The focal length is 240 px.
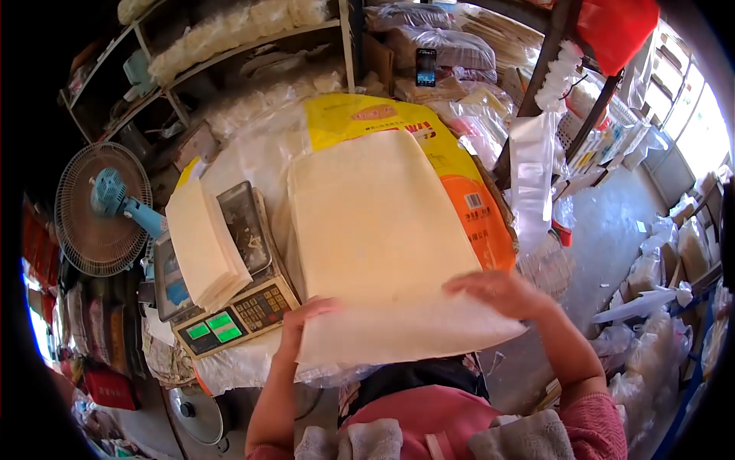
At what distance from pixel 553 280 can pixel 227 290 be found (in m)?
1.19

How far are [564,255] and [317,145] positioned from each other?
47.10 inches

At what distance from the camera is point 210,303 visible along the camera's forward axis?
330mm

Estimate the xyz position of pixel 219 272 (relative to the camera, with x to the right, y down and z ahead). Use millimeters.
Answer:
(-264, 64, 317)

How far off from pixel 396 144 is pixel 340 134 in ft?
0.63

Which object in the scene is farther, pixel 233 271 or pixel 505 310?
pixel 233 271

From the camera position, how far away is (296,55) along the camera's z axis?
1.10 m

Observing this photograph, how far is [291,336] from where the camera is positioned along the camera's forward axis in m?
0.32

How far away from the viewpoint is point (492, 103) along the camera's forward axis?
70.9 cm

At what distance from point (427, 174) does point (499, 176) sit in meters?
0.21

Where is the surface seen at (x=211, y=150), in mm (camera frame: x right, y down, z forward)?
(-670, -328, 715)

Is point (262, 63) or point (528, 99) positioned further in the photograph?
point (262, 63)

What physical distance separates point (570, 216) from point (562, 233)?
1.047 ft

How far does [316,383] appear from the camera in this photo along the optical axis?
408mm

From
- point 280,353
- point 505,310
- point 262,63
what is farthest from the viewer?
point 262,63

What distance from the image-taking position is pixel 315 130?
0.67 metres

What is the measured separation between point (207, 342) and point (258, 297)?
18.9 cm

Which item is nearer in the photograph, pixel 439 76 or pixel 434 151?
pixel 434 151

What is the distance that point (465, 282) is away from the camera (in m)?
0.29

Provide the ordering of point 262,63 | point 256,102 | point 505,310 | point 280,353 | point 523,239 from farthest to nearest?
point 262,63, point 256,102, point 523,239, point 280,353, point 505,310

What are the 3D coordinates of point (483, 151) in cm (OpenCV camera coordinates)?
(27.0, -21.9, 55.7)

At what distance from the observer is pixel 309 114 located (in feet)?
2.34

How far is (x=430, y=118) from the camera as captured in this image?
685 mm
